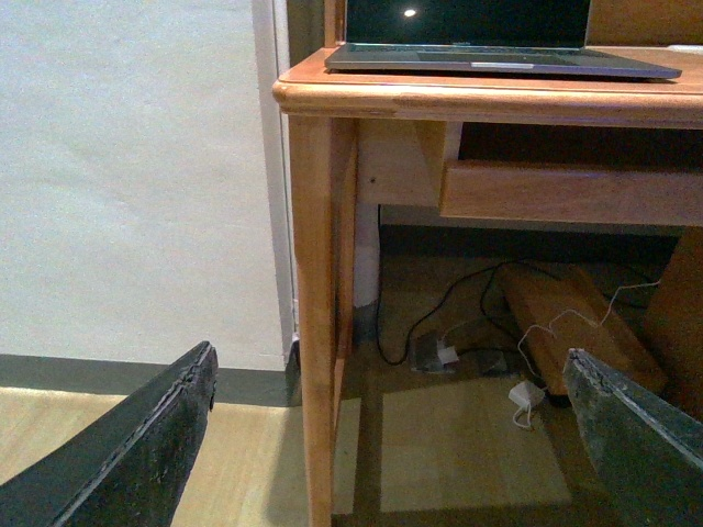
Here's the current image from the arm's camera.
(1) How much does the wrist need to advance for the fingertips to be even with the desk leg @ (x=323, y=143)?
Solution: 296 mm.
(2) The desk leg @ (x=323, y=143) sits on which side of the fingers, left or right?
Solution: Left.
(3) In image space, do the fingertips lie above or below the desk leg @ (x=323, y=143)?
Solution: Below.
